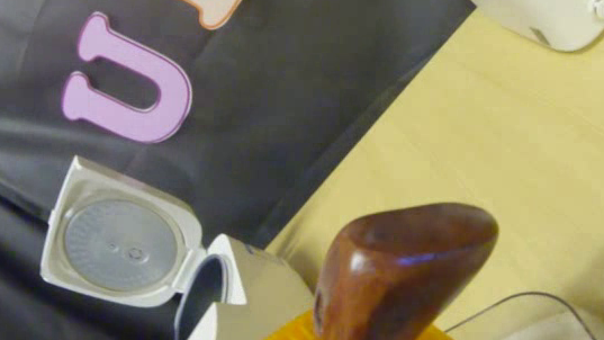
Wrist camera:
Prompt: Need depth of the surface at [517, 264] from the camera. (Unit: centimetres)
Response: 28.9 cm.

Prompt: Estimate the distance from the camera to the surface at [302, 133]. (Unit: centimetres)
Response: 76.3 cm.

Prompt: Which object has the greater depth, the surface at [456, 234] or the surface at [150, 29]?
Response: The surface at [150, 29].

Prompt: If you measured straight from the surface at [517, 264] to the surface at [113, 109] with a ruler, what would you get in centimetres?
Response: 78.1 cm.

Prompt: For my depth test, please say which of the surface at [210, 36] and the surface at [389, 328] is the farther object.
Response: The surface at [210, 36].

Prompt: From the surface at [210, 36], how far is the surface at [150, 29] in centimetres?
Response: 12.6 cm.

